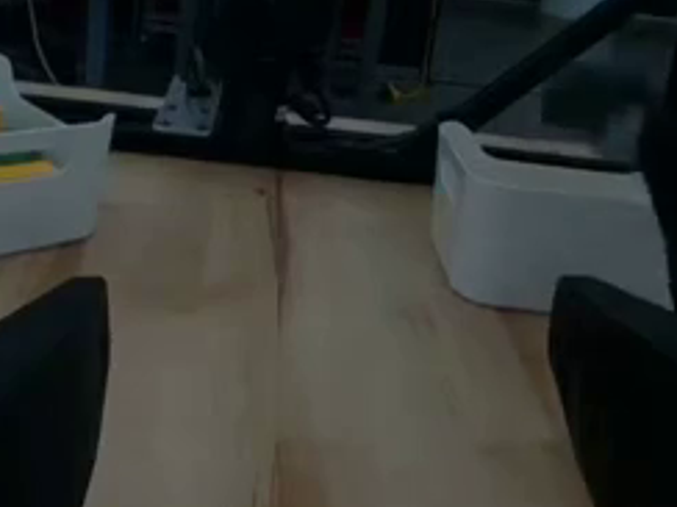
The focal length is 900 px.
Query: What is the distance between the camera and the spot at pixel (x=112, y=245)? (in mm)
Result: 567 mm, roughly.
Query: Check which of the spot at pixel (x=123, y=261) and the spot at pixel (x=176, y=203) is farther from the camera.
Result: The spot at pixel (x=176, y=203) is the farther one.
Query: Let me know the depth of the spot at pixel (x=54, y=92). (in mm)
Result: Maybe 819 mm.
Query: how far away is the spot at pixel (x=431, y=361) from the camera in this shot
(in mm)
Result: I'd say 497 mm.
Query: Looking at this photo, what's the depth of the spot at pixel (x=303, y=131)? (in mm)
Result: Depth: 779 mm.
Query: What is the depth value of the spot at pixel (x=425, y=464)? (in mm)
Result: That's 413 mm.
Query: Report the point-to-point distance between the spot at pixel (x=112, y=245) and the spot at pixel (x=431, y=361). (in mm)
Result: Around 215 mm.
